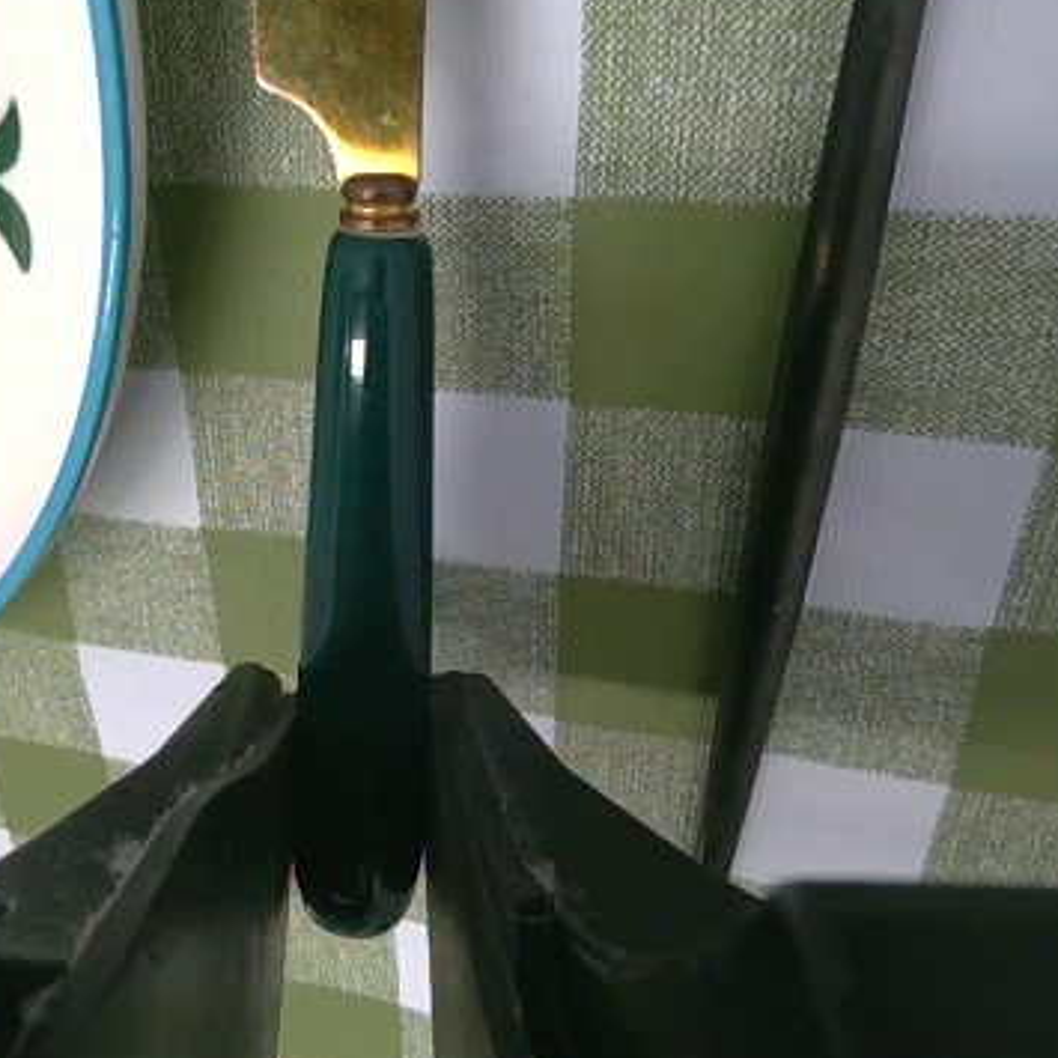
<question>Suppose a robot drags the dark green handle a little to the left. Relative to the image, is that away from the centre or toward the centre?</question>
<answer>away from the centre</answer>
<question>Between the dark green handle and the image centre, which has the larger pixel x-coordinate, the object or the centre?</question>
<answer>the centre</answer>
